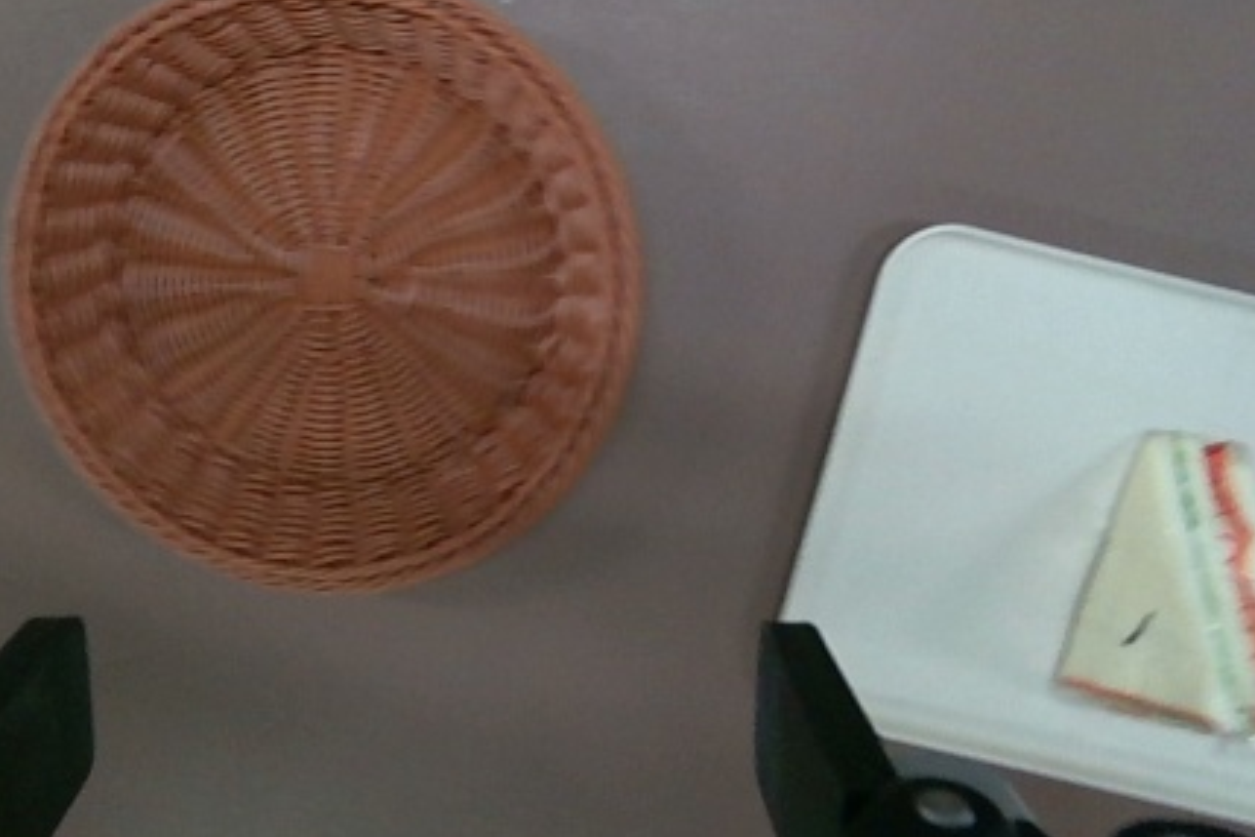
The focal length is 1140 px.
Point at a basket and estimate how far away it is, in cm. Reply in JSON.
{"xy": [323, 261], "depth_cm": 55.9}
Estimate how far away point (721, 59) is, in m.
0.555
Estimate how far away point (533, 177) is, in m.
0.547
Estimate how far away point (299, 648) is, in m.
0.601
